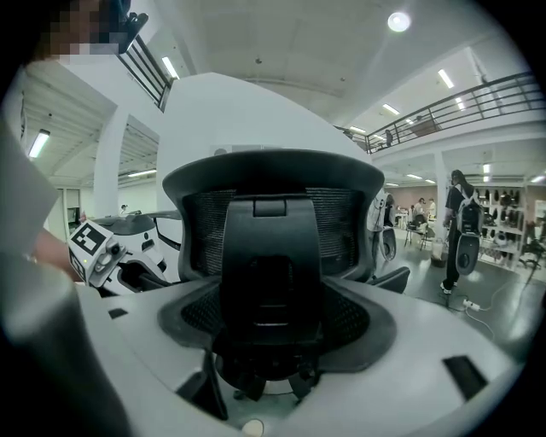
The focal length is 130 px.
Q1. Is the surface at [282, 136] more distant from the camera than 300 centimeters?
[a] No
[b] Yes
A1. a

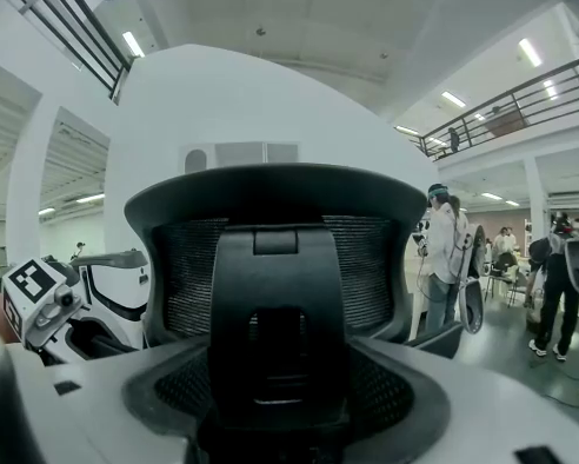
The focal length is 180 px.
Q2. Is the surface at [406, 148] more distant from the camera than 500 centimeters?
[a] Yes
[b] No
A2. b

